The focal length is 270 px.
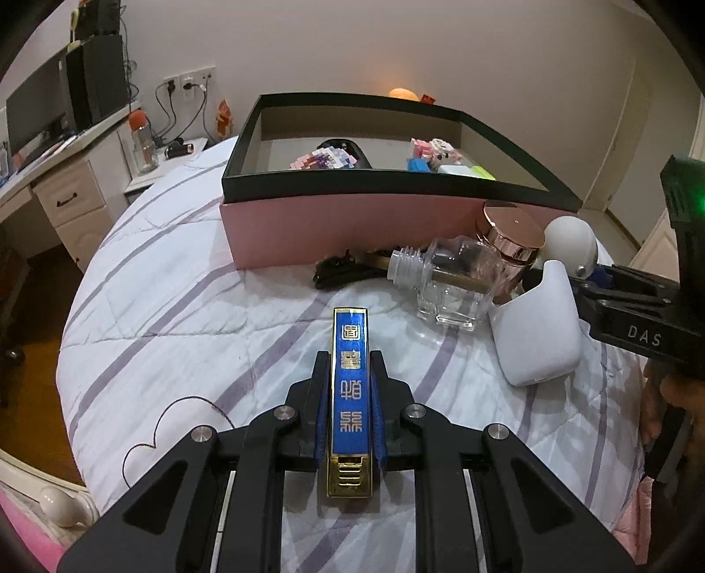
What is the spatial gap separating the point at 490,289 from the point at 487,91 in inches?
66.17

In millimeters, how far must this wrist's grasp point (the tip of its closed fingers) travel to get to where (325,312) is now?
26

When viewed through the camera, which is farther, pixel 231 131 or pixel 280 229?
pixel 231 131

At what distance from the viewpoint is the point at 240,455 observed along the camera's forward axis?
2.24 inches

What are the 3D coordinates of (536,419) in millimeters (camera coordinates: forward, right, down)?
(103, 99, 67)

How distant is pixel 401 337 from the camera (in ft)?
0.430

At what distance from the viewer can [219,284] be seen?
0.140 m

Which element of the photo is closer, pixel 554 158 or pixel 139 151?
pixel 139 151

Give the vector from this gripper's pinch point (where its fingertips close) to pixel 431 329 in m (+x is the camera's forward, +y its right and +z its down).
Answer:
(0.005, 0.045, -0.014)

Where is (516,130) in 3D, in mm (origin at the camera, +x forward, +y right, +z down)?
(1339, 1155, -1080)

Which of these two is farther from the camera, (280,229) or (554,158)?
(554,158)

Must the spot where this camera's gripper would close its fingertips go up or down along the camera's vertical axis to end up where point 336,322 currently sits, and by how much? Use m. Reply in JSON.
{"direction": "up", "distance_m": 0.020}

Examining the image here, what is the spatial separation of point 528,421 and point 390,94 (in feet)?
4.174

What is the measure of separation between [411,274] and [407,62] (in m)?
1.378

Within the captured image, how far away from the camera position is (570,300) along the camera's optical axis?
98mm

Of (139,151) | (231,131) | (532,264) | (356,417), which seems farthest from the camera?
(231,131)

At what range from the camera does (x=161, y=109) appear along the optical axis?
788 millimetres

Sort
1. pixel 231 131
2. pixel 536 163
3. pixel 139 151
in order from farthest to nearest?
pixel 231 131 > pixel 139 151 > pixel 536 163

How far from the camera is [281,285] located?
145mm

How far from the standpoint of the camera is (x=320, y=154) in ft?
0.590

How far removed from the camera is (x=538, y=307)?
10.6 centimetres

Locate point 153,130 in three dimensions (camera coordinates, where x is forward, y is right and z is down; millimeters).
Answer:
(844, -876, -728)

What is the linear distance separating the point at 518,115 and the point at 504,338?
6.360 ft

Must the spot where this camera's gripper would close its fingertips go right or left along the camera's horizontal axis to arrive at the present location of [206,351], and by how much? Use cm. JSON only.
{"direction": "left", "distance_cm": 6.6}

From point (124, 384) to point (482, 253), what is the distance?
0.639ft

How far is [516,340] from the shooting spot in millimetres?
115

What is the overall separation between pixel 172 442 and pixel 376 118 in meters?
0.369
